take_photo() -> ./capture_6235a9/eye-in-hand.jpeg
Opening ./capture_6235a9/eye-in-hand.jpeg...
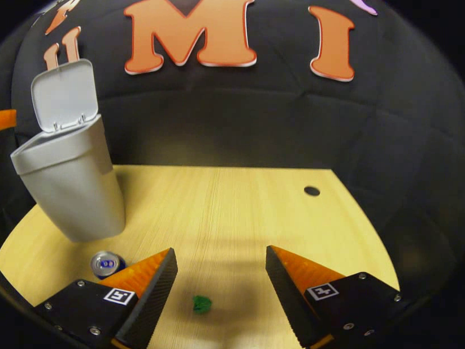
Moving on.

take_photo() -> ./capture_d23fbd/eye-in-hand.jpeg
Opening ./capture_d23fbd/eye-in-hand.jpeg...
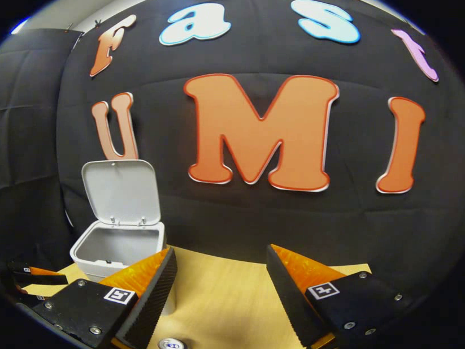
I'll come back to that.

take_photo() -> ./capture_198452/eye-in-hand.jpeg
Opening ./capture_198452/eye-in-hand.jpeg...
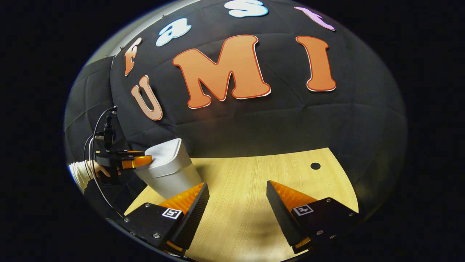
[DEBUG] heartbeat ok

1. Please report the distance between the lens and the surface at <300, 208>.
6.6 cm.
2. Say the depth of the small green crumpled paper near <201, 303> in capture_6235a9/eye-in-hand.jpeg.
22.4 cm.
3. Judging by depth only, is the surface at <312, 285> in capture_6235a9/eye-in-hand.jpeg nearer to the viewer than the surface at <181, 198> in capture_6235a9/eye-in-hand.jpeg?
Yep.
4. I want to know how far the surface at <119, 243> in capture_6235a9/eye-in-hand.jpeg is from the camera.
33.1 cm.
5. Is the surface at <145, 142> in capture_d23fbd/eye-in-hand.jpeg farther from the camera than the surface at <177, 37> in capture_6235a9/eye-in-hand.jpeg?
Yep.
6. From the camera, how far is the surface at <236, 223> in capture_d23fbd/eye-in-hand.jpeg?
65.2 cm.
